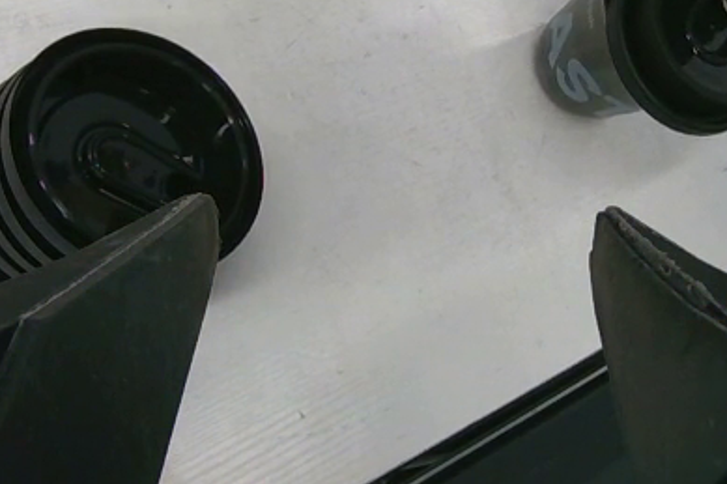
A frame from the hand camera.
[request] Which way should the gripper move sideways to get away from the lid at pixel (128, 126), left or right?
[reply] Right.
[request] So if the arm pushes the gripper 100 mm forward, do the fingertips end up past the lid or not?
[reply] Yep.
